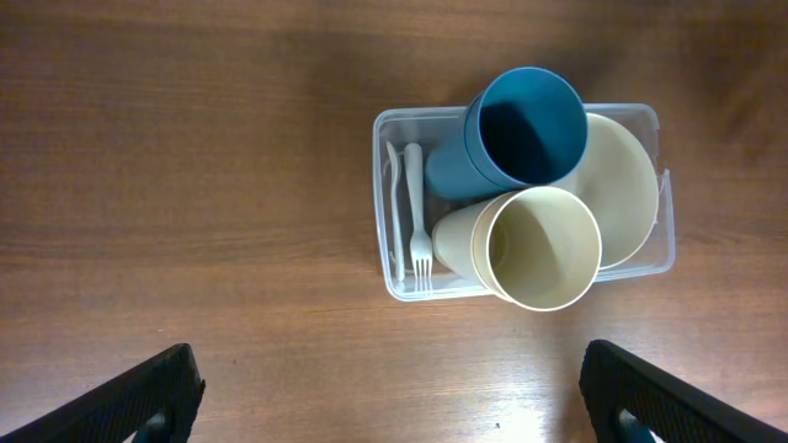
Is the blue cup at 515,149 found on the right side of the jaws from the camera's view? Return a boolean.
true

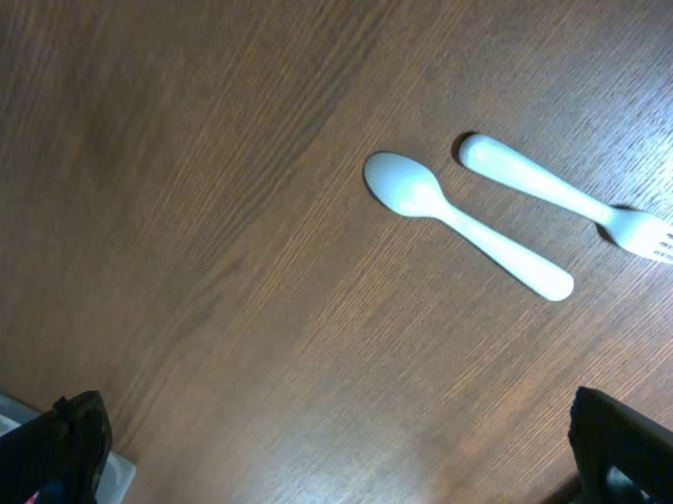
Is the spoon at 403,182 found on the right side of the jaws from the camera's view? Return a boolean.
true

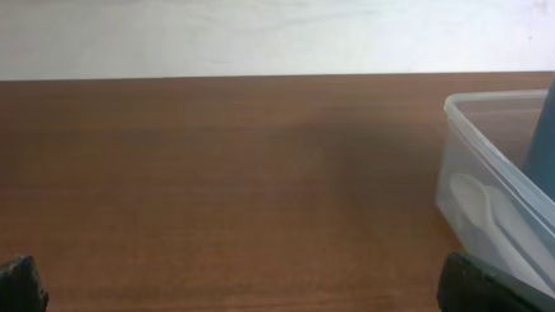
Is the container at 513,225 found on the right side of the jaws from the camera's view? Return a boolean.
true

